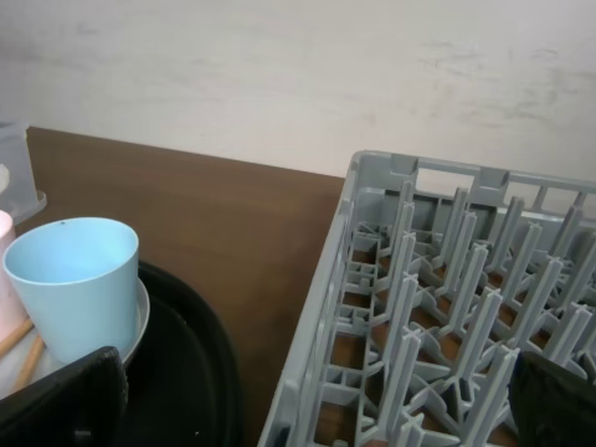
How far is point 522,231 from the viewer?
0.429m

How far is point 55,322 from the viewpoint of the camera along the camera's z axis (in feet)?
0.891

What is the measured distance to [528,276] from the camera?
1.316ft

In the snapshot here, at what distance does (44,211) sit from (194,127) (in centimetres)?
26.2

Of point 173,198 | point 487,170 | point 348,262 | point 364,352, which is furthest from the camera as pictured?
point 173,198

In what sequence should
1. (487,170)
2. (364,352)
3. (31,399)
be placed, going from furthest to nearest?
(487,170), (364,352), (31,399)

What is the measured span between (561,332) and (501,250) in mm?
185

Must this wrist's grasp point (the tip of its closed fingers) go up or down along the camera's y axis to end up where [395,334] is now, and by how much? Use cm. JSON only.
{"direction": "down", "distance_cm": 4.3}

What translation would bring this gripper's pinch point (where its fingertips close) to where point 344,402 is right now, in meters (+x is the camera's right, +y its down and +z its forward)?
(0.028, 0.088, 0.179)

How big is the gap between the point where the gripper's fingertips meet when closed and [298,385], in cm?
8.9

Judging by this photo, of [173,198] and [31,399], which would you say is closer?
[31,399]

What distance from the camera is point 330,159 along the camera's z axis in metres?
0.626

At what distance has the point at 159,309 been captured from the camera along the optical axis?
348 millimetres

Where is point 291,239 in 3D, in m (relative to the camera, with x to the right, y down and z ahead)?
(-0.007, 0.018, 0.471)

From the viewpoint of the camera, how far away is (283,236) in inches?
18.73

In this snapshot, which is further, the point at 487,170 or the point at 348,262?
the point at 487,170

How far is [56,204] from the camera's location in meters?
0.506

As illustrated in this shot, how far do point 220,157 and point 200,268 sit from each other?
12.24 inches

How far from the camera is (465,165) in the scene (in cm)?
42.7

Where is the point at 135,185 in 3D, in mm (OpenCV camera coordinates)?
(-223, -53, 566)

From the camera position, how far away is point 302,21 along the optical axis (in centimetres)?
54.4

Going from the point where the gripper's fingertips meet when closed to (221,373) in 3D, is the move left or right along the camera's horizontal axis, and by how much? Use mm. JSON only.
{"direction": "left", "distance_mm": 57}

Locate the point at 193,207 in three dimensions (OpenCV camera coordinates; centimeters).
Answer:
(-13.4, -2.0, 52.3)

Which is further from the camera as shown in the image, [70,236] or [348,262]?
[348,262]

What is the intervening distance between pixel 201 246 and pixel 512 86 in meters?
0.439

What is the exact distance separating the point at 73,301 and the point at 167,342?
0.082 metres

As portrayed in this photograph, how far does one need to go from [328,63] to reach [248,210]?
0.768 ft
